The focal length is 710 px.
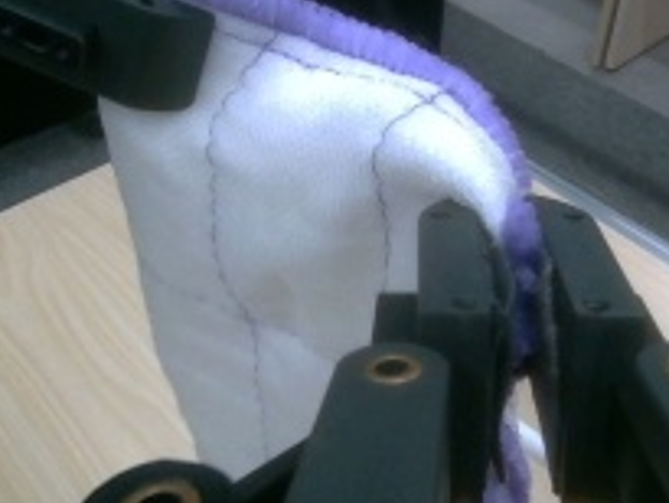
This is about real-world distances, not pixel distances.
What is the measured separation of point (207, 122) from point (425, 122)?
42 mm

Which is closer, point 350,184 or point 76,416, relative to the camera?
point 350,184

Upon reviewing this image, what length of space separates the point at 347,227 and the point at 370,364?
4.7 cm

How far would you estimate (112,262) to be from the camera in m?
0.521

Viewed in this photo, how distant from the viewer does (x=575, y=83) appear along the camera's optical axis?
5.581 ft

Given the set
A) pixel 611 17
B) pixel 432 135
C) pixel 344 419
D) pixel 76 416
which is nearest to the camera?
pixel 344 419

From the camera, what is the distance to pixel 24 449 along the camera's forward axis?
1.408 ft

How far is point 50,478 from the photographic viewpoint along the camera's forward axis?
0.417 meters

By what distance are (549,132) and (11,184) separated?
3.717 ft

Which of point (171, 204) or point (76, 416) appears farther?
point (76, 416)

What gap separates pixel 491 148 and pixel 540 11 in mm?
2030

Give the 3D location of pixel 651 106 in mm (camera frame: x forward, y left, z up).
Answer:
(1626, -773, 354)

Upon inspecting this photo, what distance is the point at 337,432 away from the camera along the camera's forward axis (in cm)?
6.3

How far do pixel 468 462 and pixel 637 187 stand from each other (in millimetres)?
1516

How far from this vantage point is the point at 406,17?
5.019 feet

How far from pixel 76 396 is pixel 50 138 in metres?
1.223

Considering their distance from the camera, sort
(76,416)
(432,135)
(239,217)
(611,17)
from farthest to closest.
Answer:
(611,17) > (76,416) > (239,217) > (432,135)

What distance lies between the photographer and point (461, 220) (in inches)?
3.90

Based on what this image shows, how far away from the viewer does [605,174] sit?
147.8 cm

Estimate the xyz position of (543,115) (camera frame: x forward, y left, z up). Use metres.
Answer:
(1.625, -0.499, 0.323)

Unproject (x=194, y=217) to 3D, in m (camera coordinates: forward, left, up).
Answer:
(0.140, 0.026, 0.007)

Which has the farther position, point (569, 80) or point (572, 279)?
point (569, 80)

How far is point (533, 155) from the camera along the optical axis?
60.53 inches
